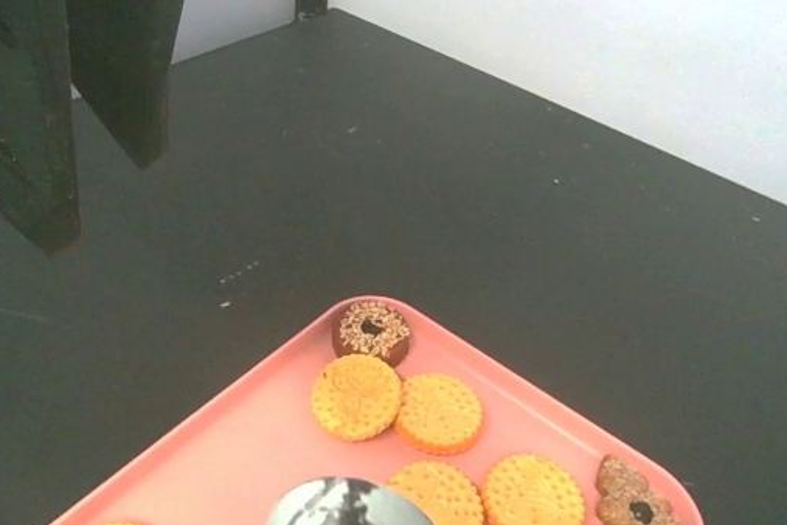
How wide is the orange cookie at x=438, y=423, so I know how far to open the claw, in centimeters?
About 4.2 cm
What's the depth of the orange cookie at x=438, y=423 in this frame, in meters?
About 0.343 m
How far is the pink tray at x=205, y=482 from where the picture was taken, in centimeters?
About 32.1 cm
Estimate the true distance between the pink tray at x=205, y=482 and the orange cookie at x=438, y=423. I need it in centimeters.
About 11.9 cm
